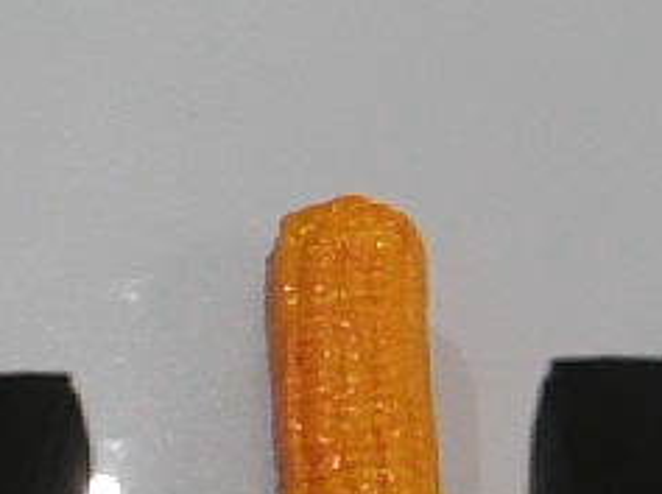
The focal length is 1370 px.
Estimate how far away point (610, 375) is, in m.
0.11
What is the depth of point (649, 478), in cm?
9.7
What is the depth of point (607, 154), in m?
0.46
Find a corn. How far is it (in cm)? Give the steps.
Position in the image: (347, 266)
Opposite edges: (277, 455), (433, 444)
Size in the image = √((433 − 277)² + (455 − 444)²) = 156 px
Real size ≈ 3.9 cm
Distance = focal length × real size ÷ size in the image = 1370 × 3.9 ÷ 156 = 34.2 cm
